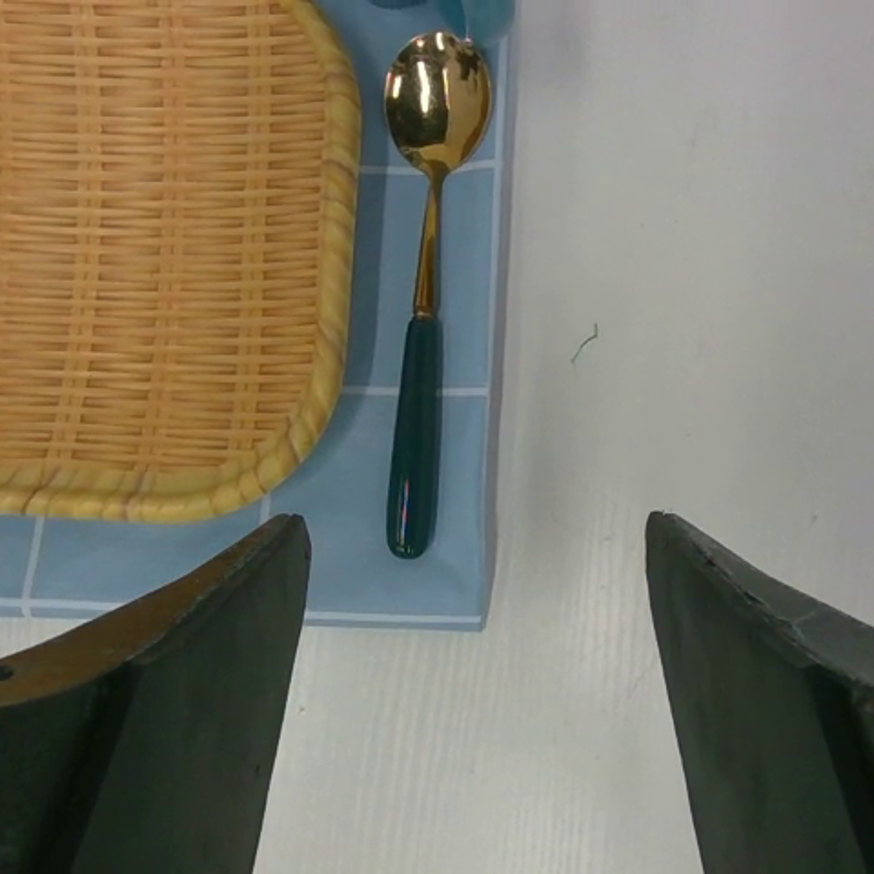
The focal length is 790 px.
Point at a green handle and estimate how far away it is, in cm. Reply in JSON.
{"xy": [419, 414], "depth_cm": 27.7}
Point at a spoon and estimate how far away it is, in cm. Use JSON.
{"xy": [439, 77], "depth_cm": 26.8}
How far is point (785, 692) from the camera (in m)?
0.08
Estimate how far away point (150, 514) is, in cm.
26.4
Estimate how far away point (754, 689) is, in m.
0.09
